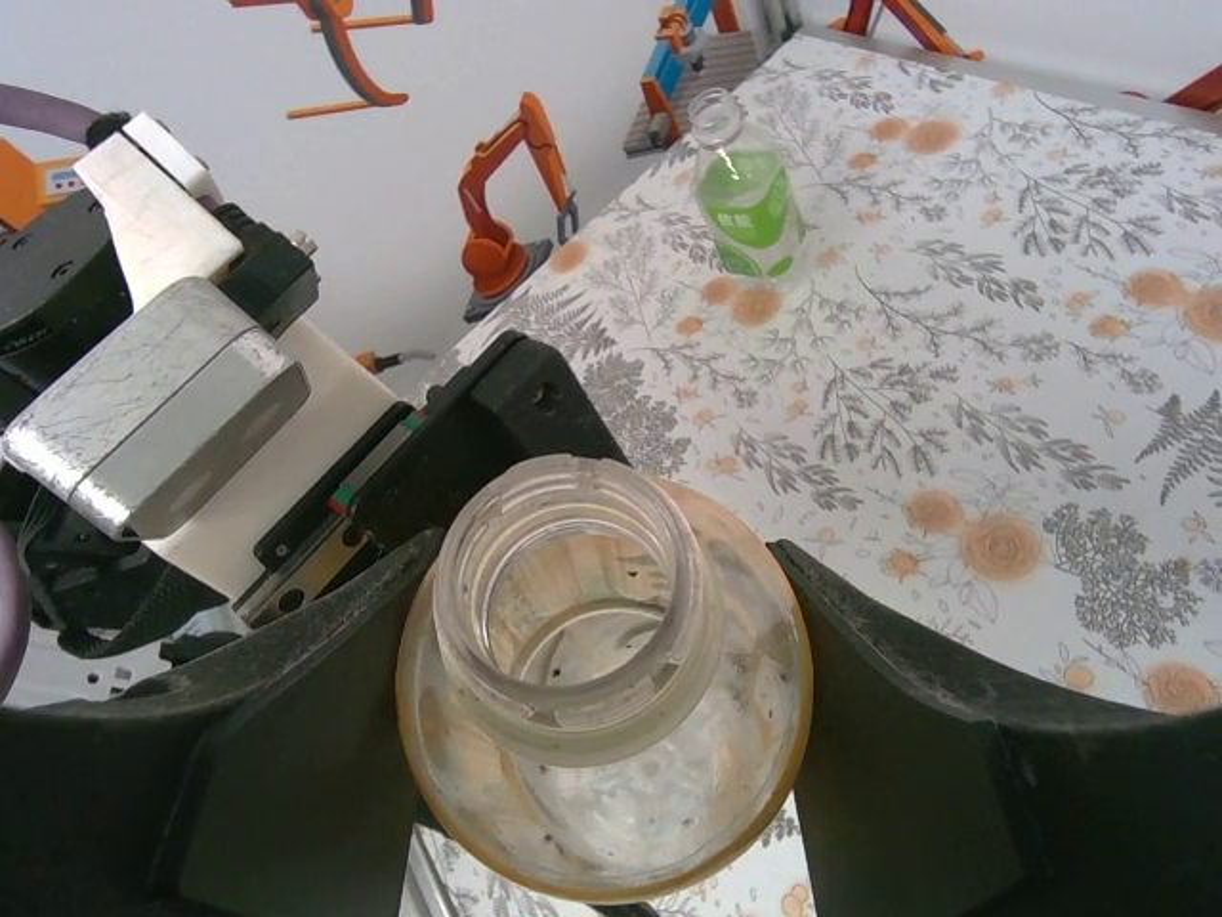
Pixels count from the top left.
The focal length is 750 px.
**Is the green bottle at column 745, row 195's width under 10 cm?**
yep

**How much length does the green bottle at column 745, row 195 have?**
13.9 cm

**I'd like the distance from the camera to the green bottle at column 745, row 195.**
51.2 cm

